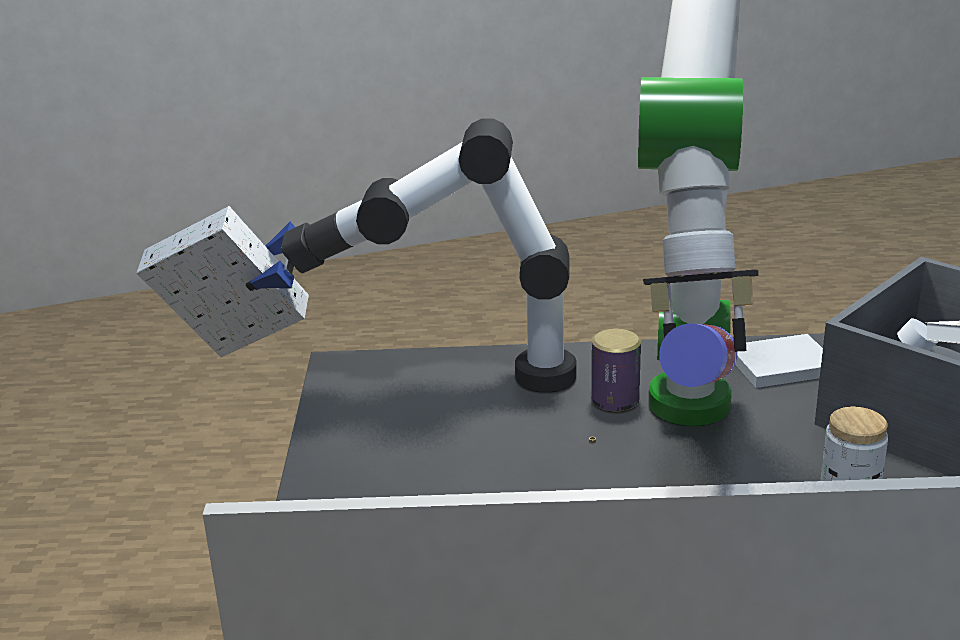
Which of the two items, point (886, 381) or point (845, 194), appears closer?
point (886, 381)

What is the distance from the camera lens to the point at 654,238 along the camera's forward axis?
4244 millimetres

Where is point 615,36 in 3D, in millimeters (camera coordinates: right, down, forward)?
(478, -1000, 4173)

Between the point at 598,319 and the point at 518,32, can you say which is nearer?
the point at 598,319

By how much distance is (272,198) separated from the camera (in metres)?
4.009

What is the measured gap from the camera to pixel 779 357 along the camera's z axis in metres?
1.901

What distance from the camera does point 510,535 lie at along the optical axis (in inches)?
50.08

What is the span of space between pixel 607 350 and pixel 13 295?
106.66 inches

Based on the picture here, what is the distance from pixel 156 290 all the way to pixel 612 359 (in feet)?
2.350

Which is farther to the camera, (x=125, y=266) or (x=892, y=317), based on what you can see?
(x=125, y=266)

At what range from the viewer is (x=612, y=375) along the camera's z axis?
177.6 centimetres

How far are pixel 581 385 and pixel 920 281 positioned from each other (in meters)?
0.559

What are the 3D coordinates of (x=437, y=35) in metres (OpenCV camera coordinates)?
(-0.142, -0.952, 3.959)

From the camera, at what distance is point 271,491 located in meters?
2.912

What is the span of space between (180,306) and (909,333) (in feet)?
3.656

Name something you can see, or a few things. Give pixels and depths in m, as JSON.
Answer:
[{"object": "cap", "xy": [916, 335], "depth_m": 1.734}]

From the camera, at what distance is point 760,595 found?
4.312ft

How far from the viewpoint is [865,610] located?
1326 mm
